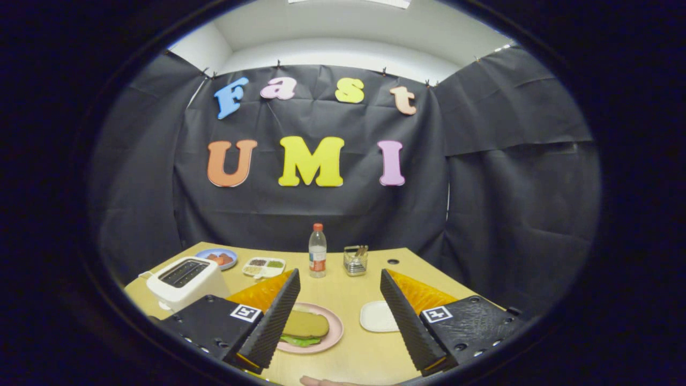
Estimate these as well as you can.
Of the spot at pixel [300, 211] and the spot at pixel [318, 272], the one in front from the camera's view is the spot at pixel [318, 272].
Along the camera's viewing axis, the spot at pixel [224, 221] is 0.772 meters out.
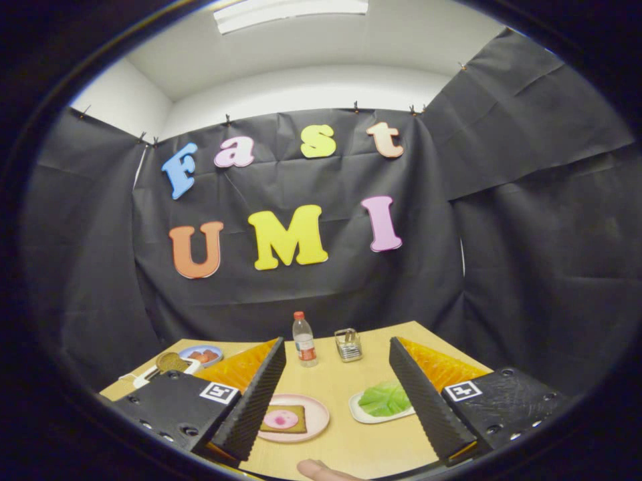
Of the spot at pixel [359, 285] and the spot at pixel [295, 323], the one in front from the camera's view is the spot at pixel [295, 323].
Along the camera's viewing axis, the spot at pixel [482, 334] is 0.775 meters out.
